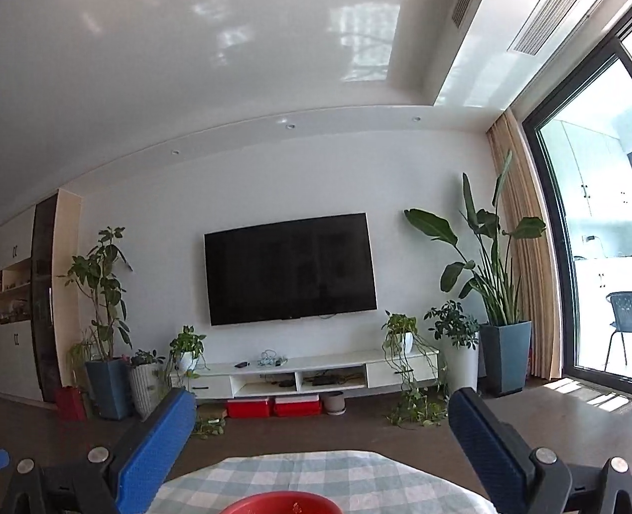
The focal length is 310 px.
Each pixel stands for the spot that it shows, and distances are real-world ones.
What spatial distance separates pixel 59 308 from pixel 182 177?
1856 millimetres

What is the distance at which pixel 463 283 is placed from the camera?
238.4 centimetres

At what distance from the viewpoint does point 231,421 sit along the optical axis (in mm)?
2076

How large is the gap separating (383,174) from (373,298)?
1.114 metres

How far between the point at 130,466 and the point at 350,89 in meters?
2.913

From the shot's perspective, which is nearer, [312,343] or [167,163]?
[312,343]

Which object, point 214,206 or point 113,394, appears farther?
point 214,206

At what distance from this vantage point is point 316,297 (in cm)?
241.0

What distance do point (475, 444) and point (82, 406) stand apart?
314.9 cm

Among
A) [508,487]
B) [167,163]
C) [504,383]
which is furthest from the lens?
[167,163]

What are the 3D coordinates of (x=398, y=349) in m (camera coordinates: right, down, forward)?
(0.576, 0.633, 2.004)

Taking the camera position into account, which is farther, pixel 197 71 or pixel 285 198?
pixel 285 198

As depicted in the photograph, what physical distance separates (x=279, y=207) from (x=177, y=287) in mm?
1136

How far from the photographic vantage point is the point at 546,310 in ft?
6.540

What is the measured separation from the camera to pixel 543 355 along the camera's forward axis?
6.461ft

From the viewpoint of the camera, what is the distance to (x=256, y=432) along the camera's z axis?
1.847 meters

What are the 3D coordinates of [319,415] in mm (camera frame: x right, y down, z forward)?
(24, 1186, 2103)

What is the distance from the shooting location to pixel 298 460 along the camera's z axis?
2.010 ft

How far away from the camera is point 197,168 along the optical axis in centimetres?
277.0

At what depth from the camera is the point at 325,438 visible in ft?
5.553

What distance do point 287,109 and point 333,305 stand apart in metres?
1.725

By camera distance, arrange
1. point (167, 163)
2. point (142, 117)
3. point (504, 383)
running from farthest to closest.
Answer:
1. point (167, 163)
2. point (142, 117)
3. point (504, 383)

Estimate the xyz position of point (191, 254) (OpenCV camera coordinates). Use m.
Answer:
(-1.103, -0.046, 2.584)
